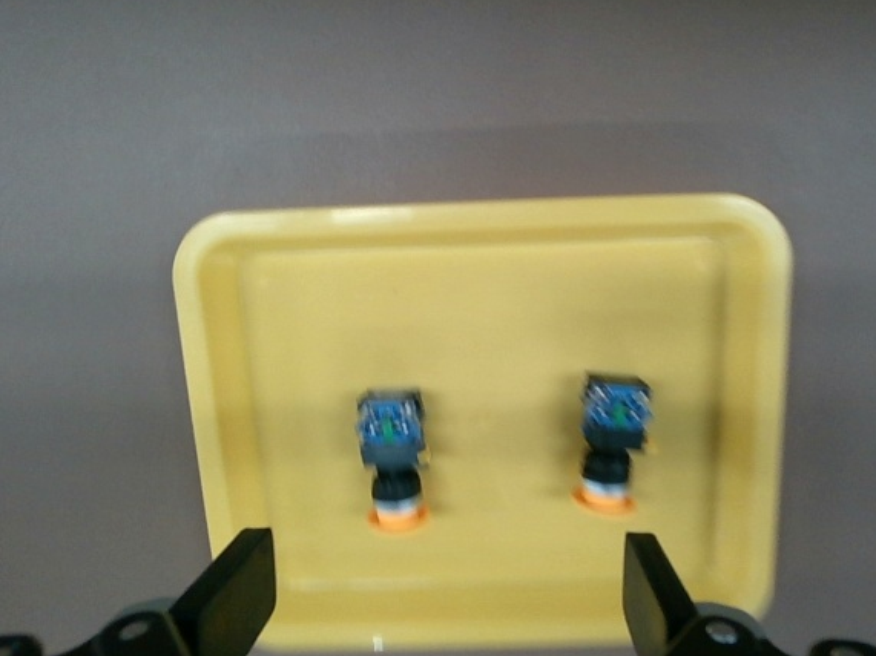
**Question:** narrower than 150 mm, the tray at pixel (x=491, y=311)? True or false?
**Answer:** False.

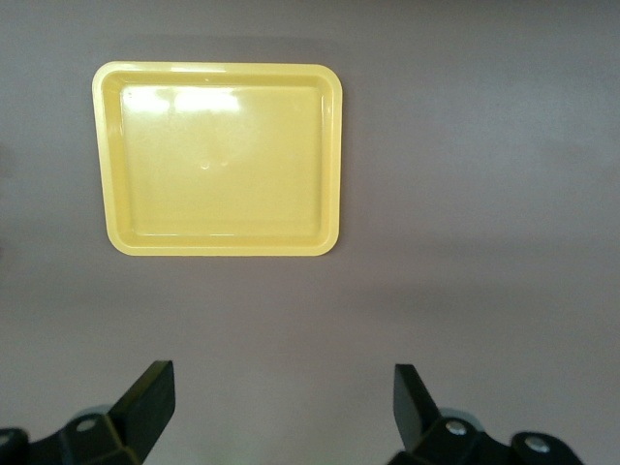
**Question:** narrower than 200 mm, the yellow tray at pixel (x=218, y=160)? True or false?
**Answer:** False.

